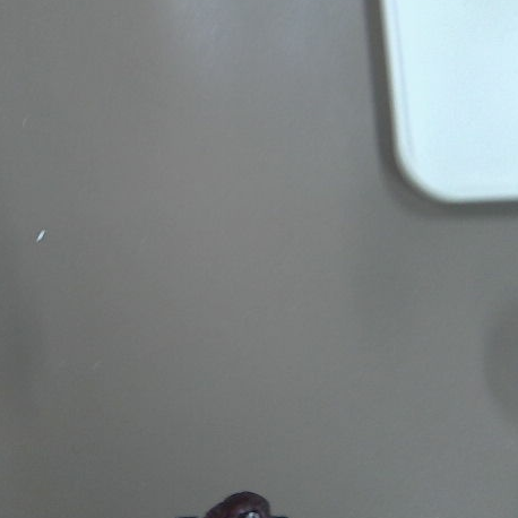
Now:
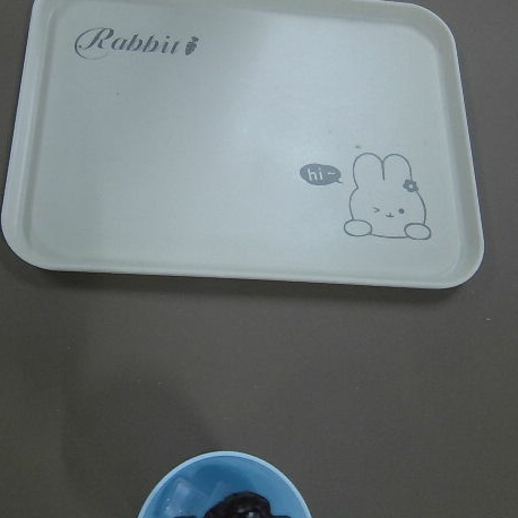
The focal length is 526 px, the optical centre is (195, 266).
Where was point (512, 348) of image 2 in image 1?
out of view
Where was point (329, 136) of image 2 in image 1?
out of view
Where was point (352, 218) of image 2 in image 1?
out of view
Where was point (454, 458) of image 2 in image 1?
out of view
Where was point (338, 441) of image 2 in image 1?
out of view
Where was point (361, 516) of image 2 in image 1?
out of view
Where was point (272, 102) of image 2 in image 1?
out of view
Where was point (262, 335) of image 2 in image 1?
out of view
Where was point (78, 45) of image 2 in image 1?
out of view
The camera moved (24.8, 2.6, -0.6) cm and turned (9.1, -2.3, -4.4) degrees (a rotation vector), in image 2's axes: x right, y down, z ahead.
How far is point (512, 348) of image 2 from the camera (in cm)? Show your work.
Same point in image 1: out of view, so can't triangulate
Estimated depth ≈ 33.6 cm
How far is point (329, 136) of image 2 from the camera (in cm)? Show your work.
Same point in image 1: out of view, so can't triangulate
Estimated depth ≈ 36.9 cm
